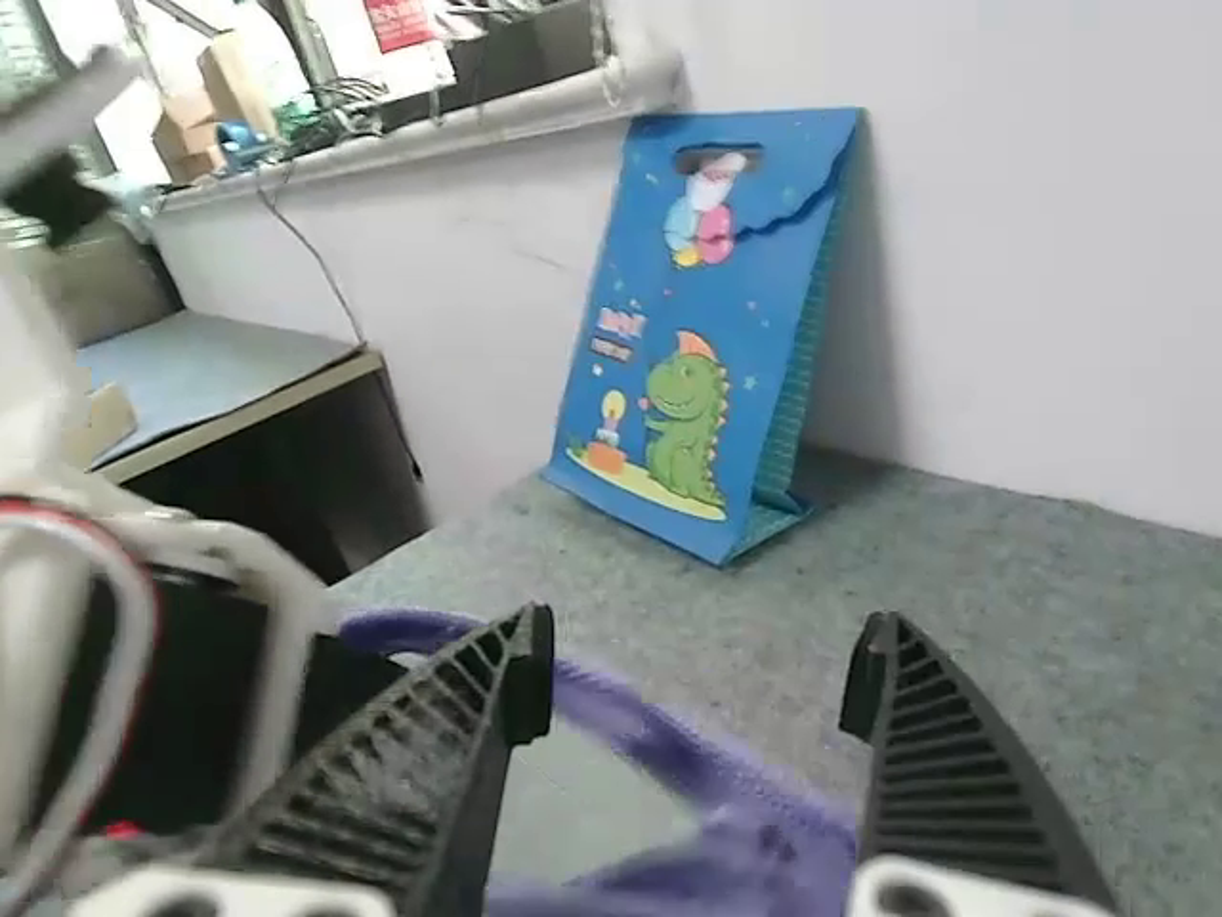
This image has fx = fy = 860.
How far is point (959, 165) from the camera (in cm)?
44.4
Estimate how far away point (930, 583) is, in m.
0.444
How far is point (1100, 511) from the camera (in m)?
0.460
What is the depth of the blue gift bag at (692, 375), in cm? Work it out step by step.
True size ≈ 26.7 cm
Edges: (669, 542), (729, 112)
Size in the image = √((729 - 669)² + (542 - 112)²) = 434 px
Distance from the camera = focal length × true size / size in the image = 860 × 26.7 / 434 = 52.9 cm
